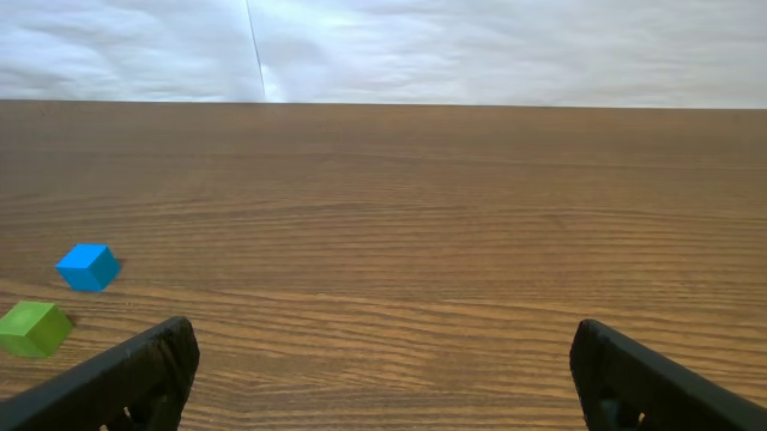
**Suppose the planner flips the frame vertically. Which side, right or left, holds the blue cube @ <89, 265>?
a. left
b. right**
a. left

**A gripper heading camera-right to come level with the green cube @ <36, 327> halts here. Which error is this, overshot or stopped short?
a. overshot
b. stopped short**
a. overshot

